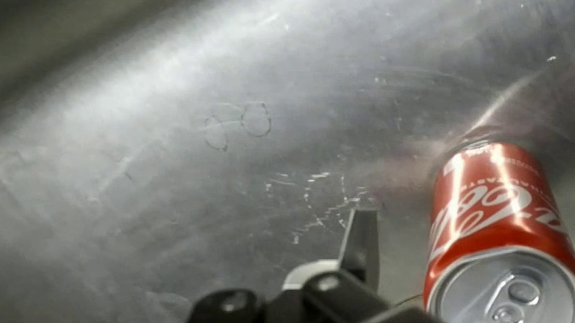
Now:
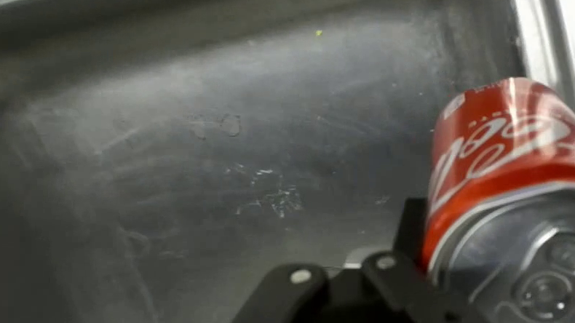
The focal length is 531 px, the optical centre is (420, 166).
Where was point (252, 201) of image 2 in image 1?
[310, 221]
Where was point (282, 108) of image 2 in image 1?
[320, 78]
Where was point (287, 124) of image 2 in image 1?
[334, 100]
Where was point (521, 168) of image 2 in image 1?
moved
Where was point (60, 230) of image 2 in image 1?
[74, 311]
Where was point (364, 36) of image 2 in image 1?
out of view
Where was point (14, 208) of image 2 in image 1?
[0, 297]
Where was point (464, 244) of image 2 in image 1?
moved
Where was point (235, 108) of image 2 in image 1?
[256, 94]
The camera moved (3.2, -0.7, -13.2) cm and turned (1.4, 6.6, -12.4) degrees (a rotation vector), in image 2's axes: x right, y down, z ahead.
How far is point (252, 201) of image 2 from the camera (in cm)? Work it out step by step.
In image 1: (310, 221)
Lens distortion: small
With the camera's turn undone = (310, 221) rotated by (-1.4, -6.6, 12.4) degrees = (233, 204)
Disparity in x = 233 - 252 = -19 px
Pixels from centre = 233 - 420 = -187 px
Depth = (focal length * move right - pixels from centre * move ahead) / disparity = (531 * 3.2 - (-187) * (-13.2)) / (-19) = (1699.2 - 2468.4) / (-19) = -769.2 / (-19) = 40.5 cm
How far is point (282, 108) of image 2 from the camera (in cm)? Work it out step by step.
In image 1: (320, 78)
Lens distortion: small
With the camera's turn undone = (320, 78) rotated by (-1.4, -6.6, 12.4) degrees = (277, 63)
Disparity in y = 63 - 108 = -45 px
Pixels from centre = 63 - 166 = -103 px
Depth = (focal length * move down - pixels from centre * move ahead) / disparity = (531 * (-0.7) - (-103) * (-13.2)) / (-45) = (-371.7 - 1359.6) / (-45) = -1731.3 / (-45) = 38.5 cm
